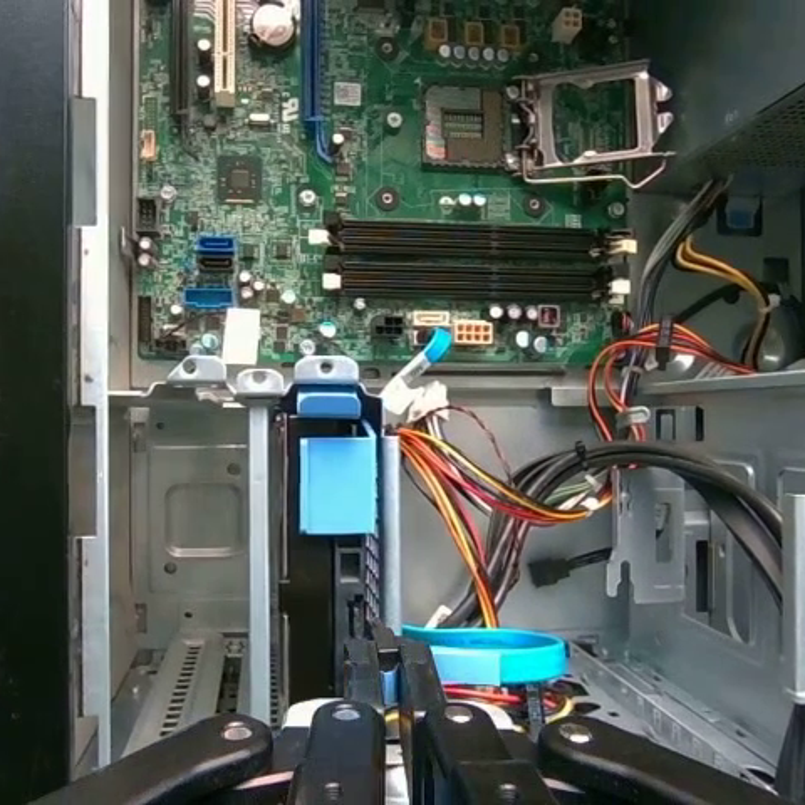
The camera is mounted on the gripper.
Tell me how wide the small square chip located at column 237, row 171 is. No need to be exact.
0.02 metres

